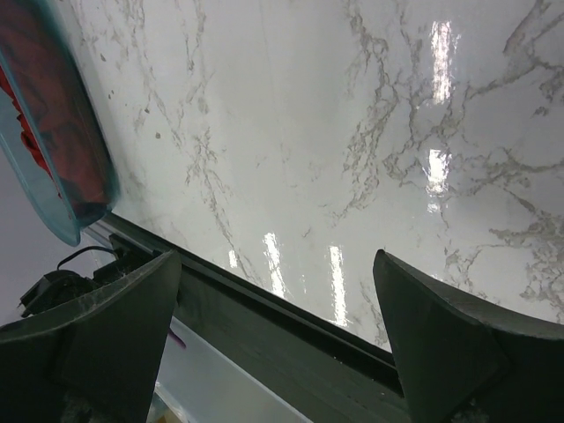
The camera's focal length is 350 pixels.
The distance between the camera and the point at (538, 101) comes out to 12.7 centimeters.
The point at (351, 289) is at a depth of 24.0 centimeters.
Relative to the camera, the point at (195, 391) sits at a depth of 64.2 centimeters.
